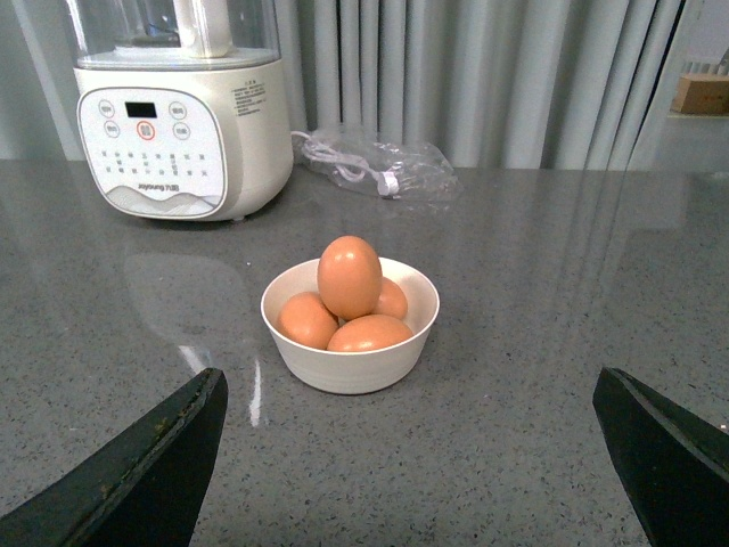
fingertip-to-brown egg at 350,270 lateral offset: 18 millimetres to the left.
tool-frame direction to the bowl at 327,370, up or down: Down.
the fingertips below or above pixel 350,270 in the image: Below.
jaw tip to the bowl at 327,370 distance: 175 millimetres.
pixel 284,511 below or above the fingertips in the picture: Below.
